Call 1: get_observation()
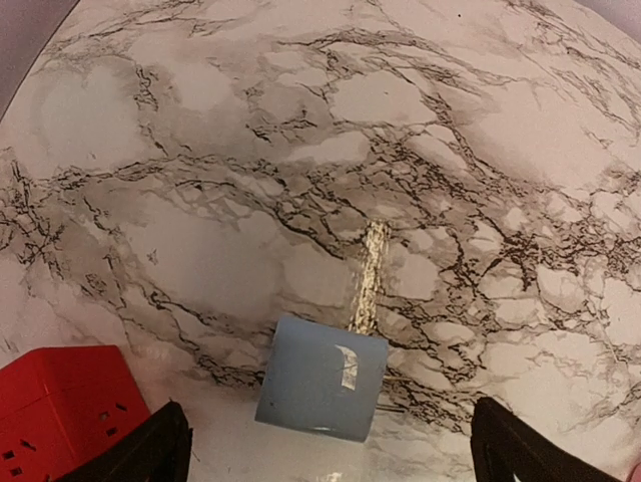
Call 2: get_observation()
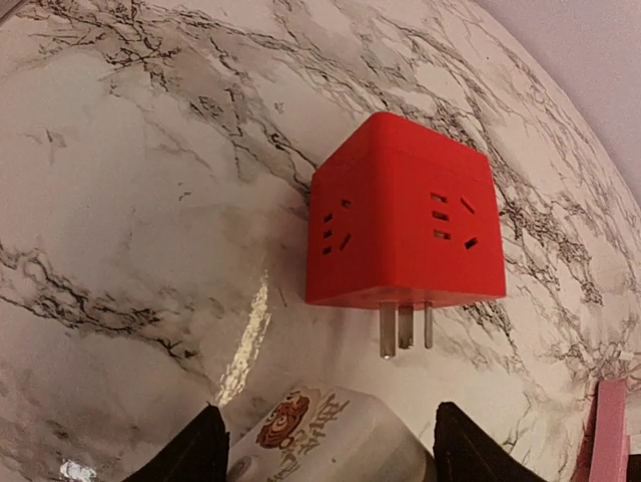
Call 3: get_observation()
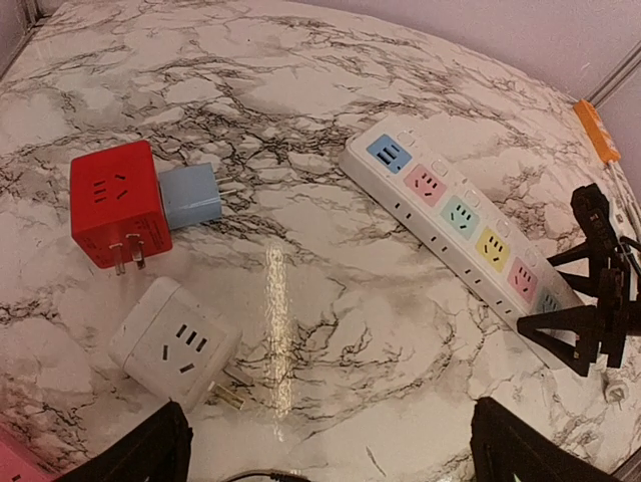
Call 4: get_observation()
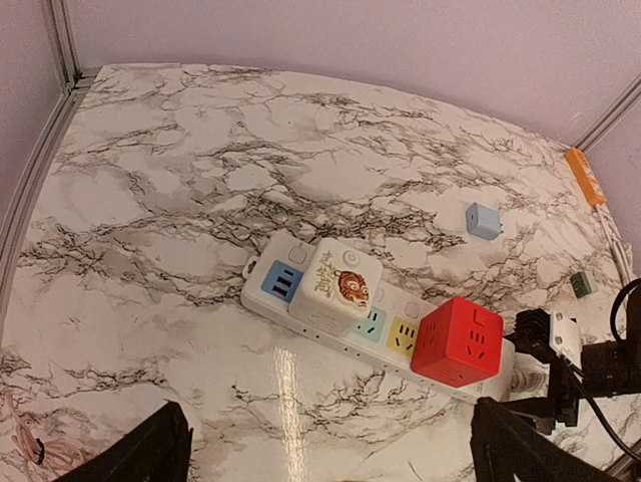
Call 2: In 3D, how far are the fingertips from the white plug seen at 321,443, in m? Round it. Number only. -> 0.01
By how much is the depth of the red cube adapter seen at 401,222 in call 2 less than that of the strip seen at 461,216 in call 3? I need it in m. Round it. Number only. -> 0.18
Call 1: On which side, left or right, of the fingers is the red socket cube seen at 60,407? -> left
